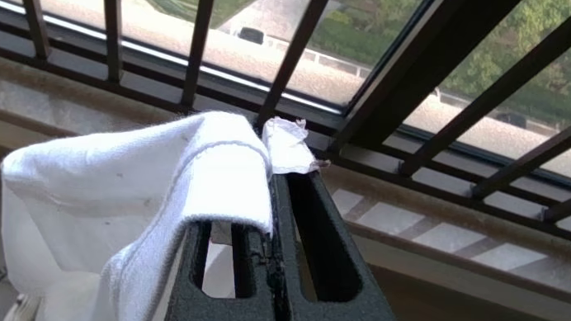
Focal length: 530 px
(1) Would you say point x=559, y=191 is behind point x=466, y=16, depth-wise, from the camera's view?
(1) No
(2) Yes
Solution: 2
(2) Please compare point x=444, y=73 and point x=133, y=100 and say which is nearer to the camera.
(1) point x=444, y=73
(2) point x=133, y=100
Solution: 1
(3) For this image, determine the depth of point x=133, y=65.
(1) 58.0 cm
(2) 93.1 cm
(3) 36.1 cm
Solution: 2
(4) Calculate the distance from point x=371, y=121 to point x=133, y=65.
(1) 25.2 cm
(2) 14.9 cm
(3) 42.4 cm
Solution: 3
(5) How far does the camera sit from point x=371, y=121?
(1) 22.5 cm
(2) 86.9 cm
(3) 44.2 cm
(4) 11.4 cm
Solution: 2
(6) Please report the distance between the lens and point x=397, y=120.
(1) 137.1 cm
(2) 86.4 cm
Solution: 2
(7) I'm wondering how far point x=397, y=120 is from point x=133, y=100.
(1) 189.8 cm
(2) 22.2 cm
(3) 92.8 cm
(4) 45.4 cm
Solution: 4
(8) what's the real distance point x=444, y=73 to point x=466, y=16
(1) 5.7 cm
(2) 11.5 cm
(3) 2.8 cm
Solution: 2
